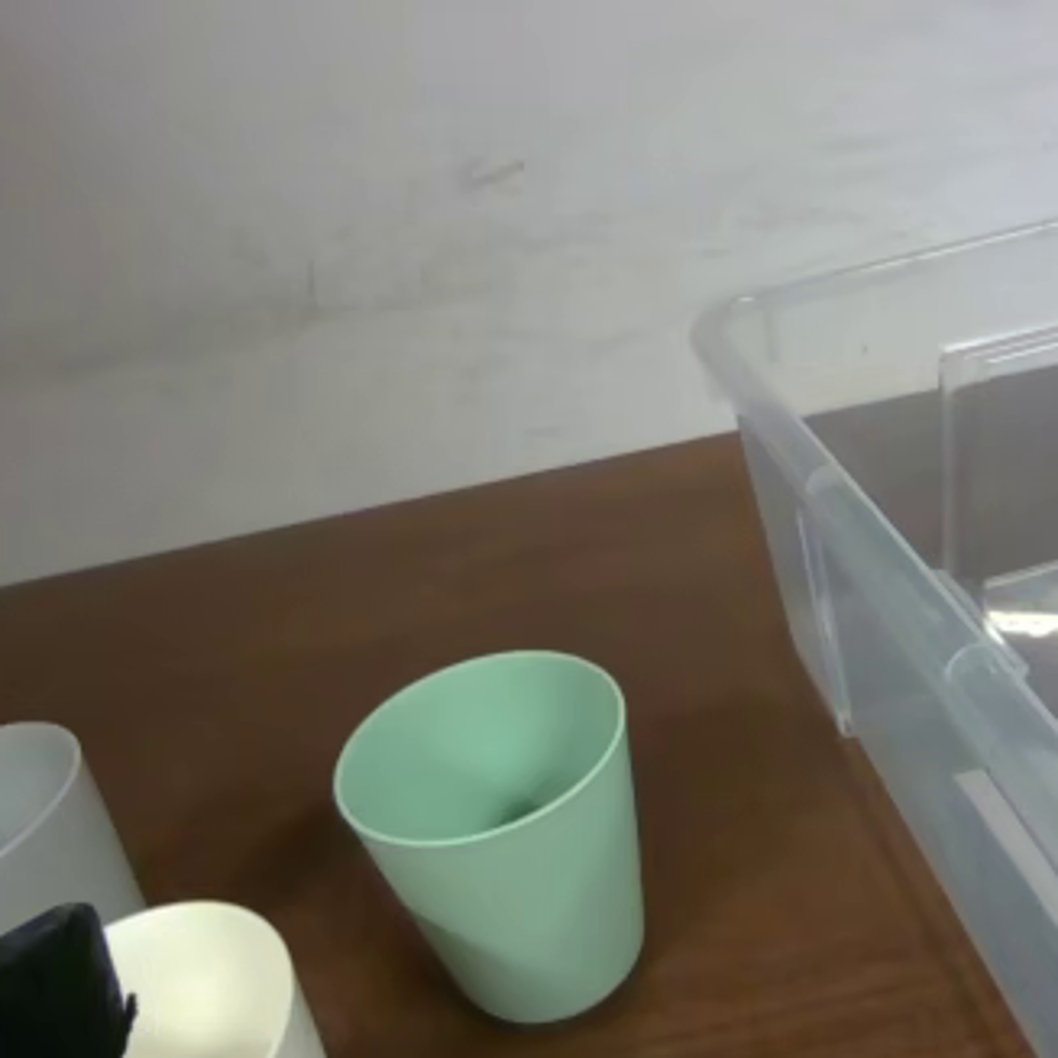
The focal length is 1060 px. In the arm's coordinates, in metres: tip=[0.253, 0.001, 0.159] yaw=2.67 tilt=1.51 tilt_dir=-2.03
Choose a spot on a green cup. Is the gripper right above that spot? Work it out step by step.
Green cup: at (480, 781)
Spot straight below the gripper: below the image
Gap right in the image ~ -0.071 m
Gap up in the image ~ 0.181 m
Image right, in the arm's axes = (cos(yaw), sin(yaw)) = (cos(2.67), sin(2.67)) = (-0.891, 0.454)
Image up, in the arm's axes = (-sin(yaw), cos(yaw)) = (-0.454, -0.891)
Move = gap right * image right + gap up * image up = -0.071 * (-0.891, 0.454) + 0.181 * (-0.454, -0.891) = (-0.019, -0.194) m
Target = tip + move = (0.253, 0.001) + (-0.019, -0.194) = (0.234, -0.193) m
Length of the move = sqrt((-0.019)**2 + (-0.194)**2) = 0.195 m
Lined up (within 0.02 m)? 0.195 >= 0.02, so no
